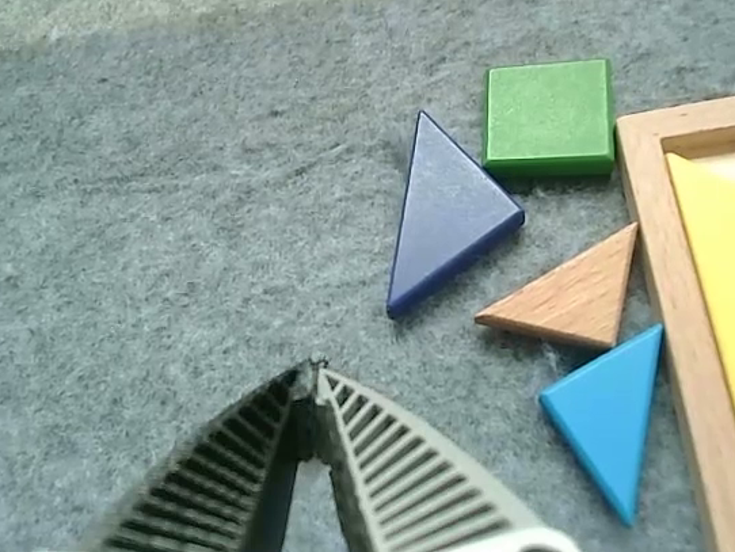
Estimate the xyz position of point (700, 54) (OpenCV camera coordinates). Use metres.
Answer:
(0.096, -0.064, 0.181)

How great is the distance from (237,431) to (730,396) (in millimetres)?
108

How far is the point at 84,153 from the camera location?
0.225 meters

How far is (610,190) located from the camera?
17.2cm

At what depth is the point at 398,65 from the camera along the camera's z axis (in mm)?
205

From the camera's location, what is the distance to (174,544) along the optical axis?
0.080m

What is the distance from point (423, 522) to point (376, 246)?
108 mm

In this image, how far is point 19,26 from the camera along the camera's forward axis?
26.2cm

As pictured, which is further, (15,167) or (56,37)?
(56,37)

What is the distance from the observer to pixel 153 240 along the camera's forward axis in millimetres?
203

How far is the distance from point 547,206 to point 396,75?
0.069 m

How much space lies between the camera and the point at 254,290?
186 mm

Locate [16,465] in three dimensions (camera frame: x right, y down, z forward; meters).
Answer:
(-0.107, 0.058, 0.183)

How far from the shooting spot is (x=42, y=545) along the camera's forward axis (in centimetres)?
17.1

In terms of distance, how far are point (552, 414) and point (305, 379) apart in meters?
0.061

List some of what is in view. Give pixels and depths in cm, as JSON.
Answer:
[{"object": "blue triangle", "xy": [608, 412], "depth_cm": 14.2}, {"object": "purple triangle", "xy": [448, 216], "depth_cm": 17.0}, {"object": "wooden triangle", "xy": [574, 299], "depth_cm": 15.3}, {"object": "green square", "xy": [549, 115], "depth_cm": 17.4}]

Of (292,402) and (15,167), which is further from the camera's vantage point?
(15,167)

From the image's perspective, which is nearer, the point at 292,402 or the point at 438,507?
the point at 438,507
